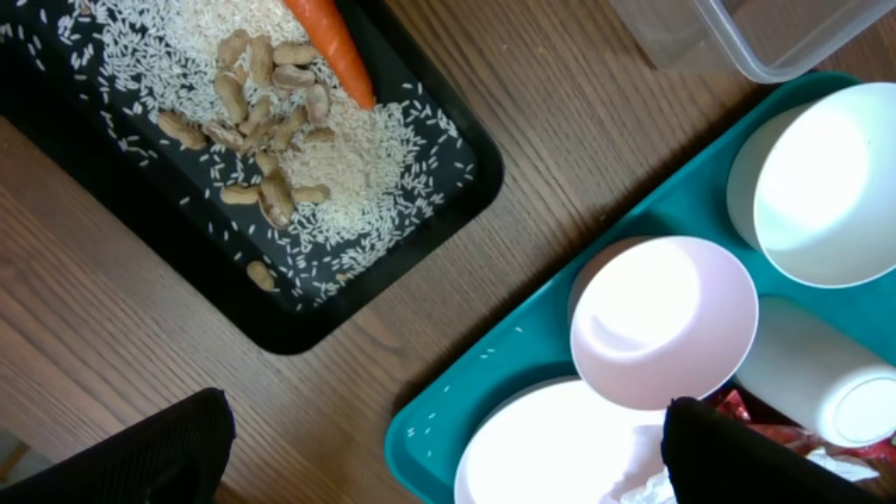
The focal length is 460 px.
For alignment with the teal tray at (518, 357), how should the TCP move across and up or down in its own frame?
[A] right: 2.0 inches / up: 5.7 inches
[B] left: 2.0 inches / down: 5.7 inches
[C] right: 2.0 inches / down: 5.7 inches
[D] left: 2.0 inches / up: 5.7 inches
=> C
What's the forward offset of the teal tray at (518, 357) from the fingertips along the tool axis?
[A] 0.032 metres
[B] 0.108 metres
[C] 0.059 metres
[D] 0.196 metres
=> D
